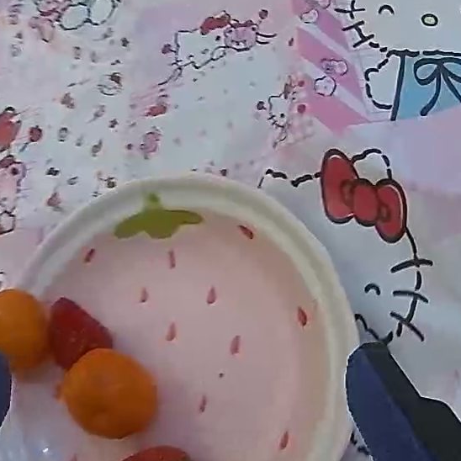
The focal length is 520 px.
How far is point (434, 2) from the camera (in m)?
0.231
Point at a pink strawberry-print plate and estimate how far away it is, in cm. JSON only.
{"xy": [200, 275], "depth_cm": 26.2}
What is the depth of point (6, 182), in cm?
33.6
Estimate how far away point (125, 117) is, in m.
0.319
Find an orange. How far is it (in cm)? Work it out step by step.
Location: (107, 392)
Edges: (76, 361), (144, 428)
Span in the image = sqrt((144 - 76)**2 + (428 - 361)**2) = 95 px
Actual span ~ 4.4 cm
Depth = focal length * actual span / span in the image = 520 * 4.4 / 95 = 24.1 cm
